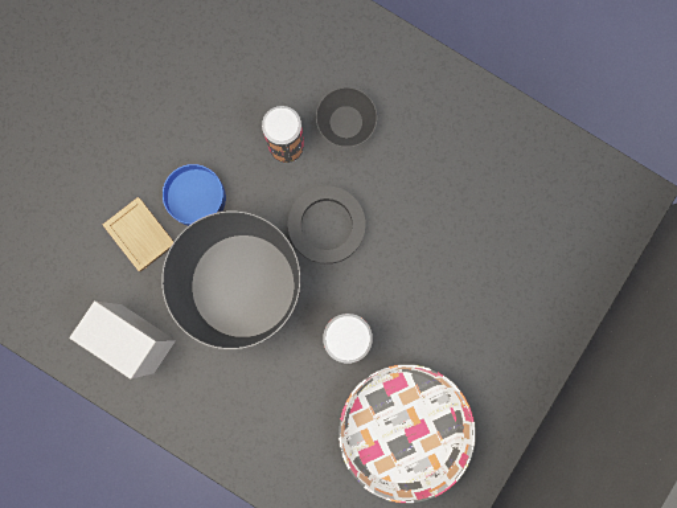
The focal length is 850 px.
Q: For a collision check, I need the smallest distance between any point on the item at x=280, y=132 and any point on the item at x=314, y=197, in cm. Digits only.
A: 5.2
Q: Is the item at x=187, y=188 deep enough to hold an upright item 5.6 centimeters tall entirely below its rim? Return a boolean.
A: false
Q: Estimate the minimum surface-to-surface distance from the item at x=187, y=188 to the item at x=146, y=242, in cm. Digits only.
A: 2.2
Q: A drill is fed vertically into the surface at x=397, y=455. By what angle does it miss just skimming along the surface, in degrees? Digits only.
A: 90
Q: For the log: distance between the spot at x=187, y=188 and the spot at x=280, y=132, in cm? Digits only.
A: 20.2
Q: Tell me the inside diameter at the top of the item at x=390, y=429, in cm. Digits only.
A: 18.2
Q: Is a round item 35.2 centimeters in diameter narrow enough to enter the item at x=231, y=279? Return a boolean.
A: false
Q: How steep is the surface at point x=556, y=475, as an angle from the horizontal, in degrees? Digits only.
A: 90
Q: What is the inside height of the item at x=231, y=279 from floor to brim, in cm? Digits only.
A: 15.2
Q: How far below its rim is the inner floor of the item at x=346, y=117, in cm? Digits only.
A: 2.9
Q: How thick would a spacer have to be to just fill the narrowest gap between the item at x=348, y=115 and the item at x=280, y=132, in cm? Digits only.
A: 2.5
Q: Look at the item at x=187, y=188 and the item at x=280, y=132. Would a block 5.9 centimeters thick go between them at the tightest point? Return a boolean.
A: true
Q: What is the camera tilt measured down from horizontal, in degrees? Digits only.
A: 85
